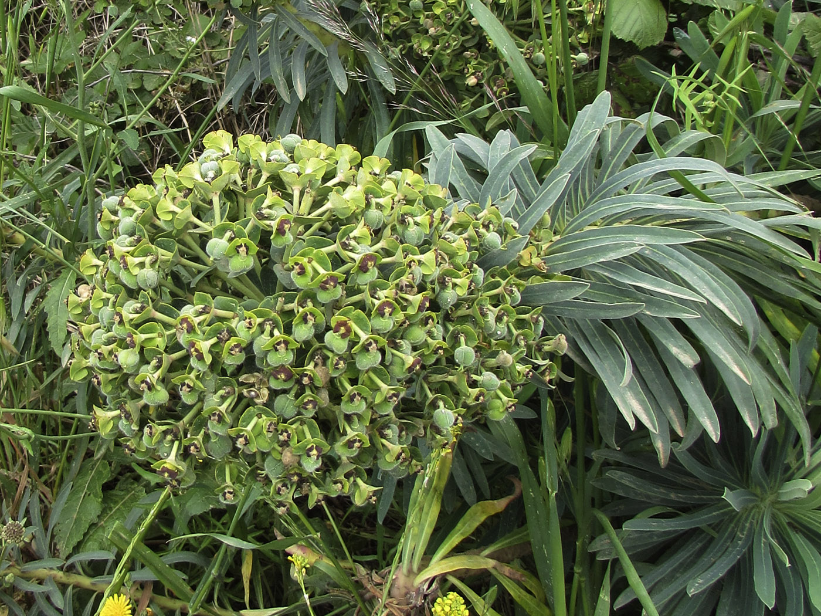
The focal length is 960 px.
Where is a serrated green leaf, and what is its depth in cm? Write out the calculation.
Location: (81, 504)
Edges: (61, 554), (101, 457)
Size in the image = √((101 - 61)² + (554 - 457)²) = 105 px
Real size ≈ 5.2 cm
Distance from the camera = focal length × real size / size in the image = 960 × 5.2 / 105 = 47.5 cm
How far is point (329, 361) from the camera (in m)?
0.32
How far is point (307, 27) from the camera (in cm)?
46.0
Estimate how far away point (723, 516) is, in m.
0.41
